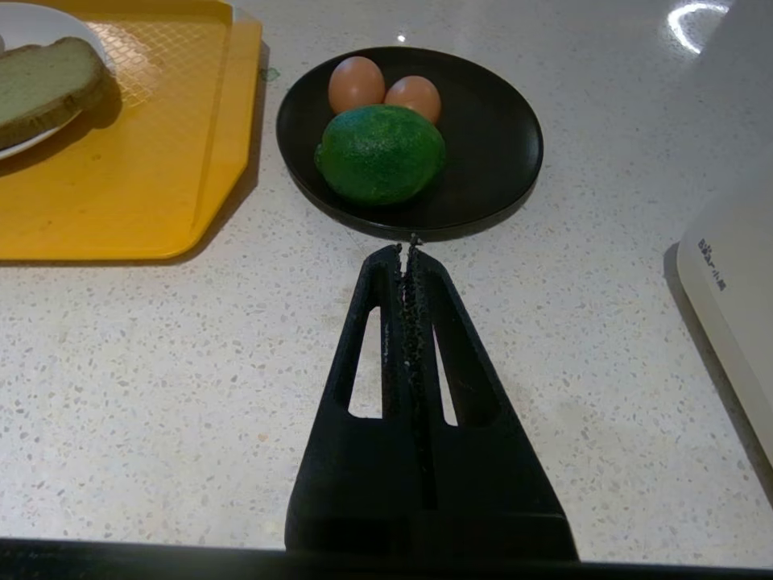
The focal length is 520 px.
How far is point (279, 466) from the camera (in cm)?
27.5
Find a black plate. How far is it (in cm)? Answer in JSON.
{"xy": [487, 123], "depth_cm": 41.1}
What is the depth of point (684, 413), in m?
0.30
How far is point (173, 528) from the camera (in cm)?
25.7
